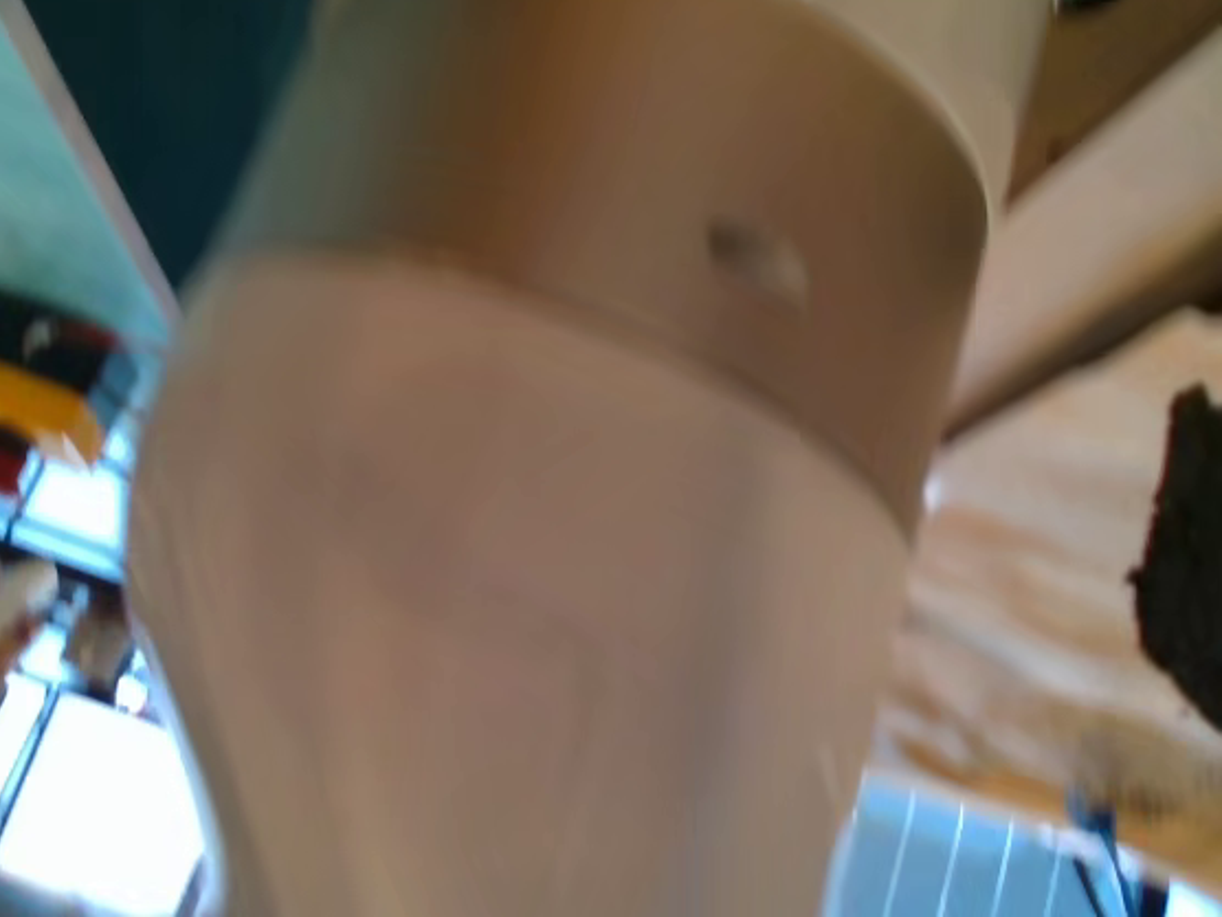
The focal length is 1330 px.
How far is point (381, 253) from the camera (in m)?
0.126
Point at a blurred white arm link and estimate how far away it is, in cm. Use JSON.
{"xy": [585, 414], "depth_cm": 11.8}
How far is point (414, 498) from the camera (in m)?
0.114
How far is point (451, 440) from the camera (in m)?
0.116
